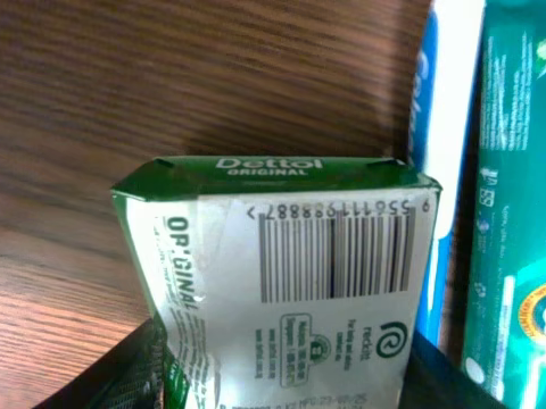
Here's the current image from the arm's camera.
Q: Distance of the spot at <291, 308> from the lens, in m? A rough figure will do.
A: 0.06 meters.
Q: camera to the spot at <297, 164> distance pls
Answer in m. A rough figure will do.
A: 0.07 meters.
Q: How do the spot at <325, 73> and the spot at <211, 210> compare, which is closer to the camera?
A: The spot at <211, 210>.
Q: What's the camera depth reading for the spot at <96, 139>, in m? A rough figure will do.
A: 0.08 meters.
Q: How far into the scene is the spot at <183, 327>, counting from the camera, in m? A rough figure will do.
A: 0.07 meters.
Q: what depth is the spot at <538, 213> at
Answer in m. A rough figure will do.
A: 0.07 meters.
